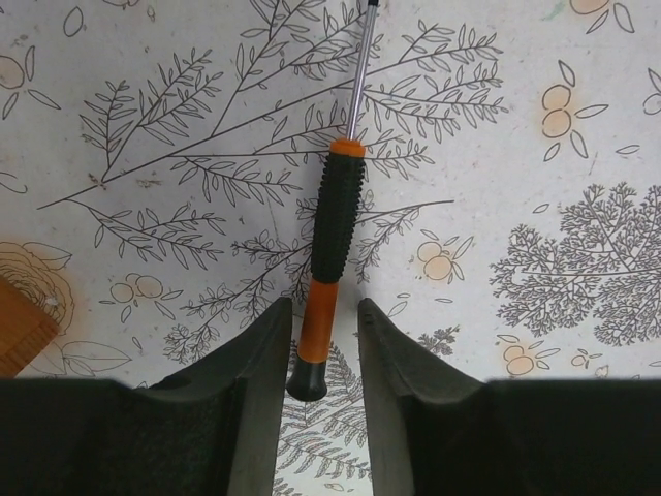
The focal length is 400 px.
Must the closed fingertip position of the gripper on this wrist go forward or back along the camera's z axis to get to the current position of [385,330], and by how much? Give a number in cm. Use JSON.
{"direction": "back", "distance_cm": 4.2}

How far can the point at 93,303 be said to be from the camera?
146mm

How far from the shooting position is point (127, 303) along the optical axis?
14.7 cm

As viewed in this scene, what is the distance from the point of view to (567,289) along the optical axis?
152 millimetres

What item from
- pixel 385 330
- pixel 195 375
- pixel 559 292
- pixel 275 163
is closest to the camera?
pixel 195 375

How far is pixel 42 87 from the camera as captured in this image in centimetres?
11.8

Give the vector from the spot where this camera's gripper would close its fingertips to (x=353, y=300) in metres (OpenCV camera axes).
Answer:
(0.012, -0.001, 0.001)

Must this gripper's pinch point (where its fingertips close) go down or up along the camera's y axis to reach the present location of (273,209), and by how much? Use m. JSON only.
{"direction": "up", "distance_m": 0.033}

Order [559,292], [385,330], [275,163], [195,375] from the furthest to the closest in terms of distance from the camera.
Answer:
1. [559,292]
2. [275,163]
3. [385,330]
4. [195,375]

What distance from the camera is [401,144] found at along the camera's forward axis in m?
0.129

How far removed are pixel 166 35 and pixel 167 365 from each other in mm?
117

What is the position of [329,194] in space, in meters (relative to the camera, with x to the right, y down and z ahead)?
(-0.001, -0.018, 0.123)

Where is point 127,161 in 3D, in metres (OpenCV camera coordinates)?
(-0.066, -0.029, 0.128)

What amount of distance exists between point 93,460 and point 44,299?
0.144 metres

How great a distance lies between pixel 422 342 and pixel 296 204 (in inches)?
2.91

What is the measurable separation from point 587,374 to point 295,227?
138 mm

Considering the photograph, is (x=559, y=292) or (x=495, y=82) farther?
(x=559, y=292)

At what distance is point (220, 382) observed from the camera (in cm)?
7.2

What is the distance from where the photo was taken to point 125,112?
0.122 meters

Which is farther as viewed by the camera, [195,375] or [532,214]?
[532,214]

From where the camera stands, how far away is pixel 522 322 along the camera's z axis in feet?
0.515

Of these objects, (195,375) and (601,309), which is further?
(601,309)

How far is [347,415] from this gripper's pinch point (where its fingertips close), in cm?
5.6

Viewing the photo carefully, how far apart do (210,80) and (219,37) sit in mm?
12

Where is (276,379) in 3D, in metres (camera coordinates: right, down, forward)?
(-0.014, 0.031, 0.098)

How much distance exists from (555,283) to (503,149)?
0.188 ft

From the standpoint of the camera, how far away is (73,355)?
0.507 feet
